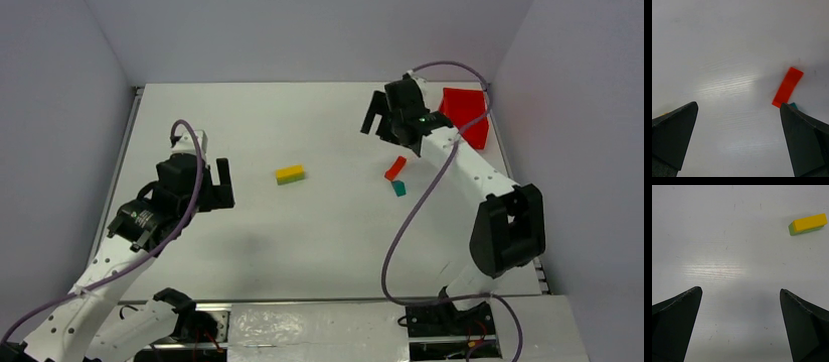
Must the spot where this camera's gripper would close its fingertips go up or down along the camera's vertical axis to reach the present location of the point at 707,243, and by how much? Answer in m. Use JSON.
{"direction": "up", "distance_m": 0.091}

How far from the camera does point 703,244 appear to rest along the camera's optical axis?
1.148ft

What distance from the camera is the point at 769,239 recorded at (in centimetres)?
35.4

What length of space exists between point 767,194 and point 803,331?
0.36 m

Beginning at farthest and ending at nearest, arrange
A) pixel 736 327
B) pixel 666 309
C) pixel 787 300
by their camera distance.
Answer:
pixel 736 327, pixel 787 300, pixel 666 309

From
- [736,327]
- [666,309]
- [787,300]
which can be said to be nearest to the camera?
[666,309]

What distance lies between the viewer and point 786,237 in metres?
0.35

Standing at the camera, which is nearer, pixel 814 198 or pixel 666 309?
pixel 666 309

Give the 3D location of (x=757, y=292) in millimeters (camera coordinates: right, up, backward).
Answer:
(41, -45, -347)

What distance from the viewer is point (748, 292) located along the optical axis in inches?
13.64

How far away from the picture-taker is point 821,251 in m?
0.35

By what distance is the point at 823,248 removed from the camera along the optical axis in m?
0.35

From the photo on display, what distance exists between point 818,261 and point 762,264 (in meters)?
0.14

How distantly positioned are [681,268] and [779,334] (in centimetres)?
28.2

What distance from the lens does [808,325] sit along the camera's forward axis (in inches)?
3.13

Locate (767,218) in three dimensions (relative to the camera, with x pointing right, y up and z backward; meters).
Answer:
(0.067, 0.136, -0.356)

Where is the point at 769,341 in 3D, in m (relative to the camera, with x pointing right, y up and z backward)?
(0.069, -0.164, -0.341)

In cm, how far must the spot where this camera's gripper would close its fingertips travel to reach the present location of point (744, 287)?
19.8

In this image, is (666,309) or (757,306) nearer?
(666,309)

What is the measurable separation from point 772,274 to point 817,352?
28.5cm

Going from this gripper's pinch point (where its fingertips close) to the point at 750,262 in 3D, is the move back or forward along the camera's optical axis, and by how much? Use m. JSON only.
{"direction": "forward", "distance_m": 0.201}

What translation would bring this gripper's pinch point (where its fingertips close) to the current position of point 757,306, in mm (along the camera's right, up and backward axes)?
(42, -61, -196)

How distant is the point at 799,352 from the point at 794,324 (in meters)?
0.02

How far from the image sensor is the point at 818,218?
321 millimetres

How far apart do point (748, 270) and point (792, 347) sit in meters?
0.25

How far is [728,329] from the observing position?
34.1cm
